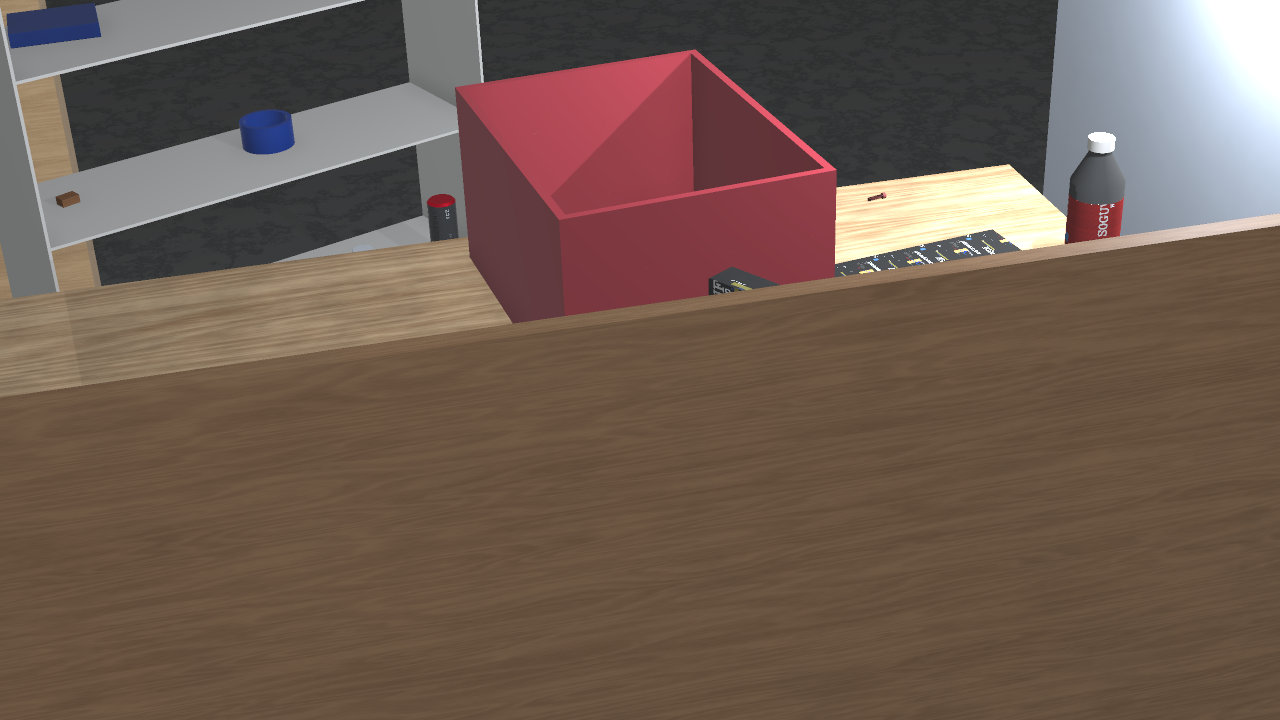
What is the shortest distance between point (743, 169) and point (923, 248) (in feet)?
0.797

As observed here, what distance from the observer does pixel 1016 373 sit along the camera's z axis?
56.48 inches

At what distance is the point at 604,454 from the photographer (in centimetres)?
137.8

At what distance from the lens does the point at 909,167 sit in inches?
176.93

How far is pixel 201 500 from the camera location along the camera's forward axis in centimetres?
131.3

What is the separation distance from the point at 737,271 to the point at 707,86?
0.430 meters

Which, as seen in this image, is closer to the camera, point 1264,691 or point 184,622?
point 184,622

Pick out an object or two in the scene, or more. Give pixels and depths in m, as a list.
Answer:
- bottle [1095, 193]: 2.080 m

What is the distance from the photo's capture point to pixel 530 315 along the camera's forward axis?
201.2cm

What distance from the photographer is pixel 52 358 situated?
206.5cm

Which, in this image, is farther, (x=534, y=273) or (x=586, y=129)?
(x=586, y=129)

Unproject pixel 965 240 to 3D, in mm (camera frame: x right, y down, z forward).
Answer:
(389, -143, 2210)

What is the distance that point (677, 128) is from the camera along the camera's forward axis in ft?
7.423

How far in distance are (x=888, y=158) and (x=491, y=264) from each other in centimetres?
255.3

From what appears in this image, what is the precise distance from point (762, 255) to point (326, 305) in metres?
0.549

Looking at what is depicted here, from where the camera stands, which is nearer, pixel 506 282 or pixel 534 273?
pixel 534 273

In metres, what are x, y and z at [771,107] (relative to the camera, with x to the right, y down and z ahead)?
(0.346, -0.665, 4.868)

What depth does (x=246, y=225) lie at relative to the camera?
14.200 feet
